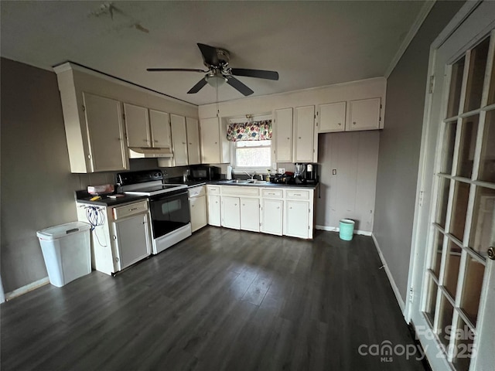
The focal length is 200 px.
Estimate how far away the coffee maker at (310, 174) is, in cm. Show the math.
Opposite edges: (311, 163), (311, 183)
Actual span ≈ 35.6 cm
Span in pixels = 183 - 163 = 20 px
Depth = focal length * actual span / span in pixels = 200 * 35.6 / 20 = 356.0 cm
